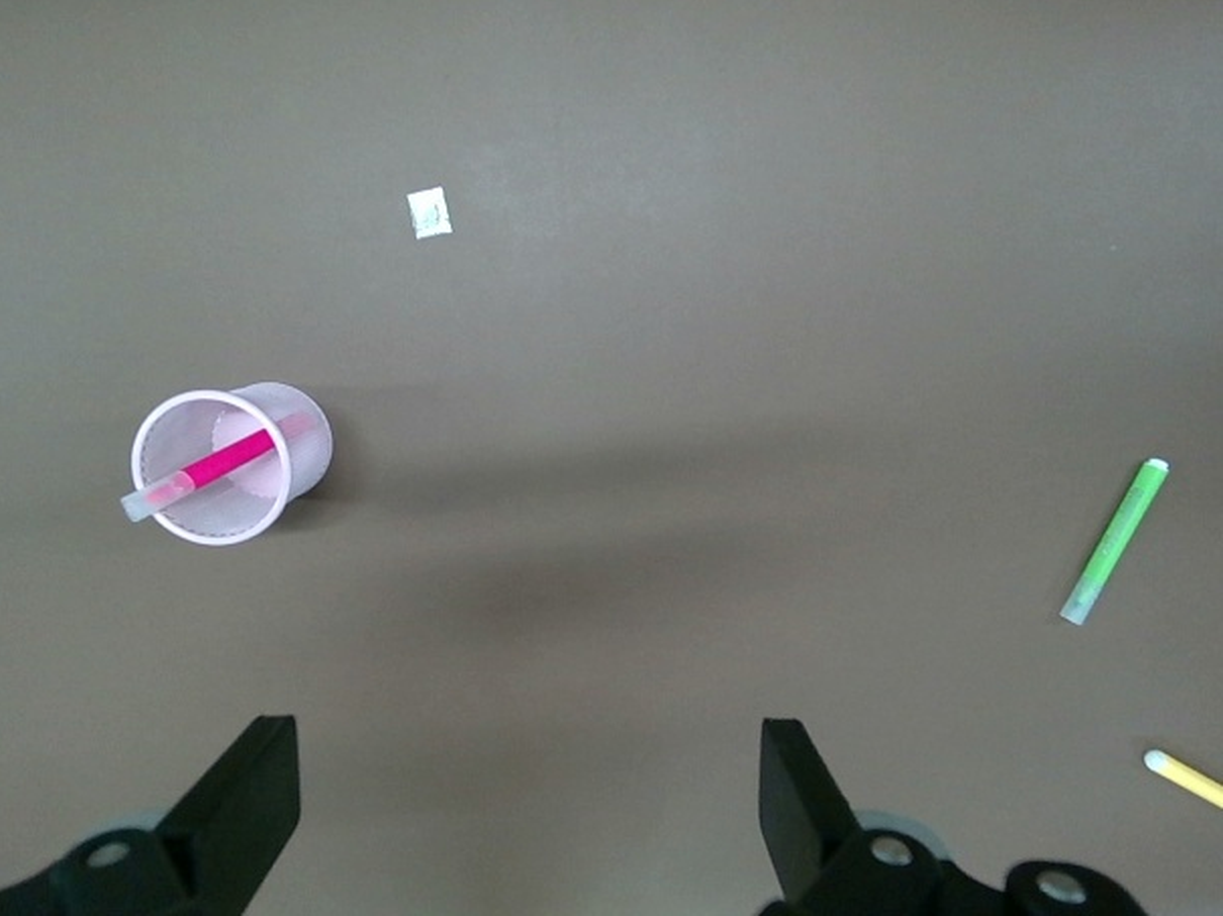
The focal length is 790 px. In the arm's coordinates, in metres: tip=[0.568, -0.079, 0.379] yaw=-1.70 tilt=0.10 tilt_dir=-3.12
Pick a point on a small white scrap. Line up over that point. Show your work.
Small white scrap: pixel (429, 215)
Going straight down, the gripper lands at: (558, 424)
Error right in the picture ≈ -0.082 m
Error up in the picture ≈ 0.141 m
Picture right, in the arm's axes = (cos(yaw), sin(yaw)) = (cos(-1.70), sin(-1.70)) = (-0.129, -0.992)
Picture up, in the arm's axes = (-sin(yaw), cos(yaw)) = (0.992, -0.129)
Move = error right × picture right + error up × picture up = -0.082 × (-0.129, -0.992) + 0.141 × (0.992, -0.129) = (0.150, 0.063) m
Target = tip + move = (0.568, -0.079) + (0.150, 0.063) = (0.718, -0.016) m
Length of the move = √(0.150² + 0.063²) = 0.163 m
Lined up to begin with (within 0.02 m)? 0.163 ≥ 0.02, so no
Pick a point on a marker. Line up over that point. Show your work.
Marker: pixel (219, 464)
Going straight down, the gripper lands at: (558, 424)
Error right in the picture ≈ -0.201 m
Error up in the picture ≈ -0.007 m
Picture right, in the arm's axes = (cos(yaw), sin(yaw)) = (cos(-1.70), sin(-1.70)) = (-0.129, -0.992)
Picture up, in the arm's axes = (-sin(yaw), cos(yaw)) = (0.992, -0.129)
Move = error right × picture right + error up × picture up = -0.201 × (-0.129, -0.992) + (-0.007) × (0.992, -0.129) = (0.019, 0.200) m
Target = tip + move = (0.568, -0.079) + (0.019, 0.200) = (0.587, 0.121) m
Length of the move = √(0.019² + 0.200²) = 0.201 m
Lined up to begin with (within 0.02 m)? 0.201 ≥ 0.02, so no
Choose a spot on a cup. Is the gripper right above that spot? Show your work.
Cup: pixel (296, 476)
Going straight down, the gripper lands at: (558, 424)
Error right in the picture ≈ -0.158 m
Error up in the picture ≈ -0.017 m
Picture right, in the arm's axes = (cos(yaw), sin(yaw)) = (cos(-1.70), sin(-1.70)) = (-0.129, -0.992)
Picture up, in the arm's axes = (-sin(yaw), cos(yaw)) = (0.992, -0.129)
Move = error right × picture right + error up × picture up = -0.158 × (-0.129, -0.992) + (-0.017) × (0.992, -0.129) = (0.004, 0.159) m
Target = tip + move = (0.568, -0.079) + (0.004, 0.159) = (0.572, 0.080) m
Length of the move = √(0.004² + 0.159²) = 0.159 m
Lined up (within 0.02 m)? 0.159 ≥ 0.02, so no
